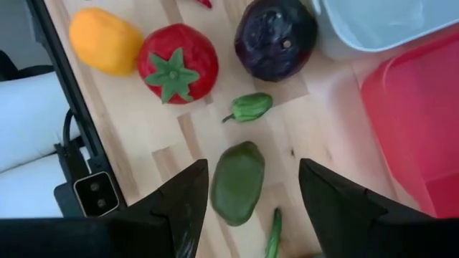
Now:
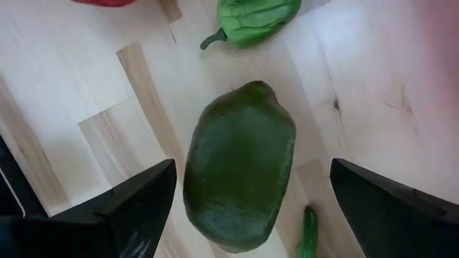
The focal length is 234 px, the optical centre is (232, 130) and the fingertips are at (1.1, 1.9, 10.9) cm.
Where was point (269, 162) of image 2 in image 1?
[251, 183]
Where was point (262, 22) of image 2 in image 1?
[252, 113]
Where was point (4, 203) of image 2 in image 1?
[106, 195]
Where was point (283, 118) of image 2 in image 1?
[260, 162]
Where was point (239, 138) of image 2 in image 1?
[238, 171]
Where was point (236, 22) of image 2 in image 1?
[240, 113]
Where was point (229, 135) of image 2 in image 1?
[234, 169]
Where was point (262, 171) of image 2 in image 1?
[247, 186]
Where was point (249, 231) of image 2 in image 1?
[240, 212]
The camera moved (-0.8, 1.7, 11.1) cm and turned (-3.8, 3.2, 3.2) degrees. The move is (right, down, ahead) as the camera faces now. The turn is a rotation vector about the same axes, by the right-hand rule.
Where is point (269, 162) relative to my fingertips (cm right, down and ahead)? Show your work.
In image 1: (251, 183)
Lens distortion: small
With the camera's turn undone = (251, 183) rotated by (3.8, -3.2, -3.2) degrees = (240, 166)
Disparity in x = 240 - 269 = -29 px
Pixels from centre = 240 - 232 = 8 px
Depth = (focal length * move right - pixels from centre * move ahead) / disparity = (234 * (-0.8) - 8 * 11.1) / (-29) = (-187.2 - 88.8) / (-29) = -276 / (-29) = 9.5 cm
Right of the camera = (x - centre x) * depth / focal length = (269 - 232) * 9.5 / 234 = 1.5 cm
Down from the camera = (y - centre y) * depth / focal length = (162 - 130) * 9.5 / 234 = 1.3 cm
Offset = (right, down, depth) - fingertips = (1.5, 1.3, 9.5) - (1.1, 1.9, 10.9) = (0.4, -0.6, -1.4) cm
Would closing now pinch that exact spot? maybe
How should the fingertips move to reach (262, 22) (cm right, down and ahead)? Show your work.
In image 1: (252, 113)
Lens distortion: small
With the camera's turn undone = (252, 113) rotated by (3.8, -3.2, -3.2) degrees = (238, 97)
Disparity in y = 97 - 22 = 75 px
Pixels from centre = 97 - 130 = -33 px
Depth = (focal length * move down - pixels from centre * move ahead) / disparity = (234 * 1.7 - (-33) * 11.1) / 75 = (397.8 - (-366.3)) / 75 = 764.1 / 75 = 10.2 cm
Right of the camera = (x - centre x) * depth / focal length = (262 - 232) * 10.2 / 234 = 1.3 cm
Down from the camera = (y - centre y) * depth / focal length = (22 - 130) * 10.2 / 234 = -4.7 cm
Offset = (right, down, depth) - fingertips = (1.3, -4.7, 10.2) - (1.1, 1.9, 10.9) = (0.2, -6.6, -0.7) cm
Would closing now pinch that exact spot? no
